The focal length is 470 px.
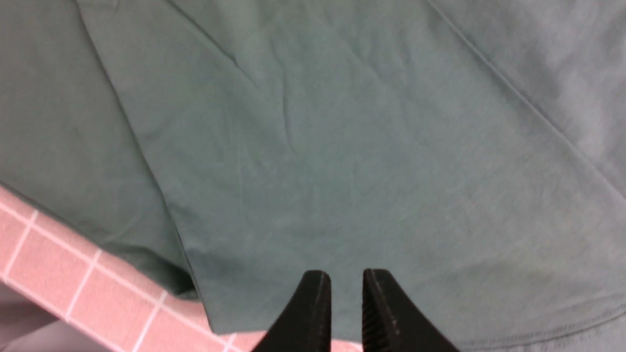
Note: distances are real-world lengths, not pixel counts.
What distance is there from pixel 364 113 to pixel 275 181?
0.063 m

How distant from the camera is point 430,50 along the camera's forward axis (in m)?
0.254

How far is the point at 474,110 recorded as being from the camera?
9.89 inches

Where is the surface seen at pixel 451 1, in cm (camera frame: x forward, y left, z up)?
(25.2, -7.4, 9.3)

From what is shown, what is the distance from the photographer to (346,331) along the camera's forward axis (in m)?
0.262

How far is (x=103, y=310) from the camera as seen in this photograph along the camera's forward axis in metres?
0.300

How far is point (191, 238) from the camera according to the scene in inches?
10.83

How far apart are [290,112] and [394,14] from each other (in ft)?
0.254

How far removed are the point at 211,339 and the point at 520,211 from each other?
0.193 m

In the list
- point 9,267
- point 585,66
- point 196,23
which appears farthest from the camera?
point 9,267

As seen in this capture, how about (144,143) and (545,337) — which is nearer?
(545,337)

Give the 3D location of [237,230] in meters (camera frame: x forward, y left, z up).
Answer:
(0.274, 0.043, -0.032)

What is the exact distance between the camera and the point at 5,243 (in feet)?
1.018

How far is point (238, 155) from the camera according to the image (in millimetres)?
274

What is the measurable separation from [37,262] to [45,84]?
0.111m

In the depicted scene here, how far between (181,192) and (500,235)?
181 mm

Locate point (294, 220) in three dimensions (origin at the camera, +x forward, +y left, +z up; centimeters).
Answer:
(26.9, 1.0, -2.6)

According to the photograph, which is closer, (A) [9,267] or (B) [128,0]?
(B) [128,0]

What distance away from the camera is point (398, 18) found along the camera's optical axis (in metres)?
0.257

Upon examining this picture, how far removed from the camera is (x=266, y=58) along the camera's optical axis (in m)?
0.269

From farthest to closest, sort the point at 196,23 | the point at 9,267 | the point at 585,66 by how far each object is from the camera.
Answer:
the point at 9,267
the point at 196,23
the point at 585,66

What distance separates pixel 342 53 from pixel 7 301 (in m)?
0.346
